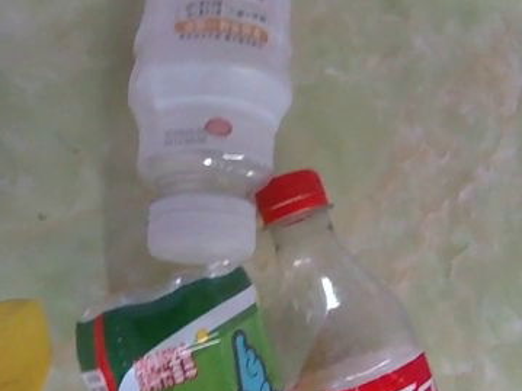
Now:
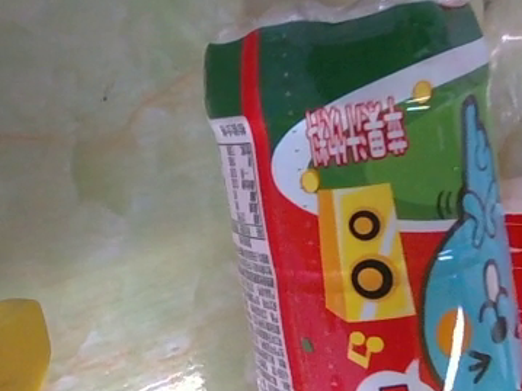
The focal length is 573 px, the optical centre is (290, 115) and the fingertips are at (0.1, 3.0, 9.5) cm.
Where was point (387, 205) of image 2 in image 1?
out of view
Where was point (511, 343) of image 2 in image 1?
out of view
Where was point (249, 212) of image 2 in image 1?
out of view
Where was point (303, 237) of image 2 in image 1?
out of view
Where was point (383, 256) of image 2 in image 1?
out of view
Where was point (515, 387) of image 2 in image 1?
out of view
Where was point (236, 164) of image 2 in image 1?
out of view
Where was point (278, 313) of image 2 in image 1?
out of view
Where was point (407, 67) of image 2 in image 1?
[192, 322]
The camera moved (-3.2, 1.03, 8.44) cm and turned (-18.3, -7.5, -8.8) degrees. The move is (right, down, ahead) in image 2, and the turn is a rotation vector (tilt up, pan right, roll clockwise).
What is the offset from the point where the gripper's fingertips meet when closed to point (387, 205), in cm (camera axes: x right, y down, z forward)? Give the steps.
Same point in image 1: out of view, so can't triangulate
Estimated depth ≈ 10.2 cm
Right of the camera = (x - centre x) * depth / focal length = (387 - 290) * 10.2 / 573 = 1.7 cm
Down from the camera = (y - centre y) * depth / focal length = (205 - 115) * 10.2 / 573 = 1.6 cm
Offset = (right, down, depth) - fingertips = (1.7, 1.6, 10.2) - (0.1, 3.0, 9.5) = (1.6, -1.4, 0.7) cm
Between the fingers? maybe
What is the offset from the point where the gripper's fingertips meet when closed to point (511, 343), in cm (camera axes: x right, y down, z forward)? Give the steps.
Same point in image 1: out of view, so can't triangulate
Estimated depth ≈ 11.3 cm
Right of the camera = (x - centre x) * depth / focal length = (511 - 290) * 11.3 / 573 = 4.4 cm
Down from the camera = (y - centre y) * depth / focal length = (343 - 115) * 11.3 / 573 = 4.5 cm
Offset = (right, down, depth) - fingertips = (4.4, 4.5, 11.3) - (0.1, 3.0, 9.5) = (4.3, 1.5, 1.8) cm
Between the fingers? no
